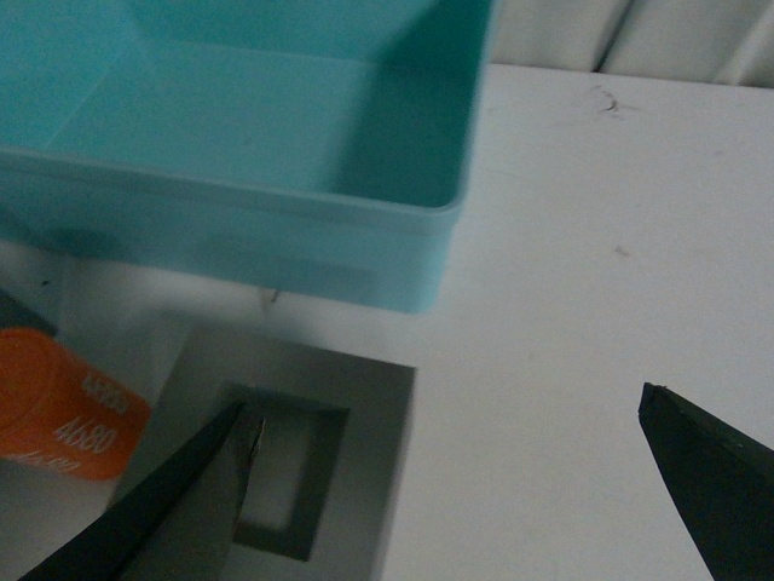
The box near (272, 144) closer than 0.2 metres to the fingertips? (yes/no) no
